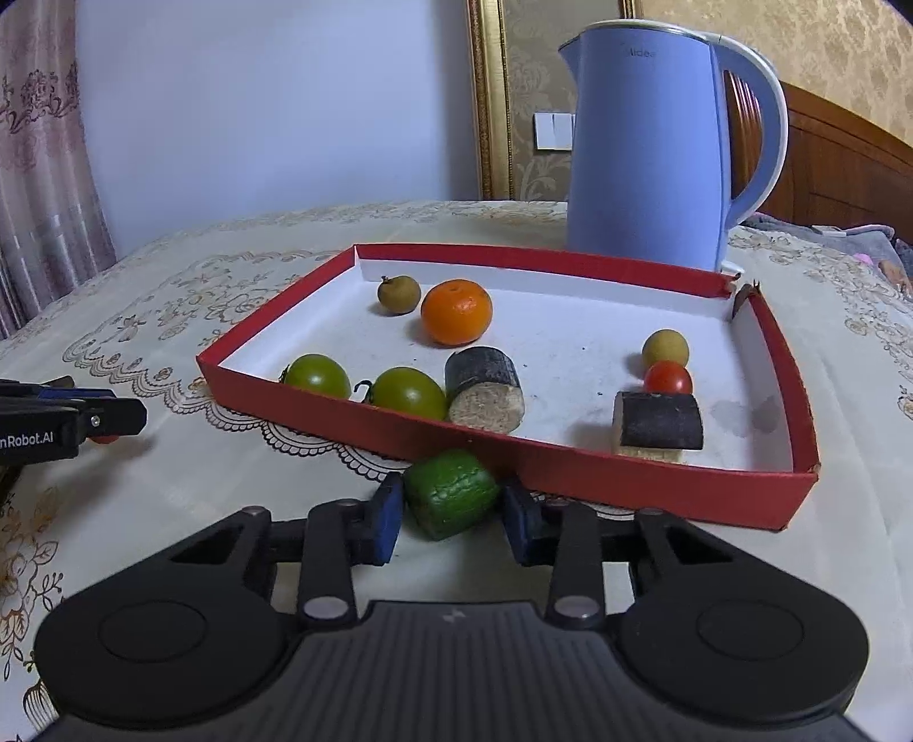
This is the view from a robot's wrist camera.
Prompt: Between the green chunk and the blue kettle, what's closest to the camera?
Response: The green chunk, it seems.

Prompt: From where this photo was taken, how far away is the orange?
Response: It's roughly 24.7cm from the lens.

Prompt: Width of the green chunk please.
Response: Looks like 3.0cm.

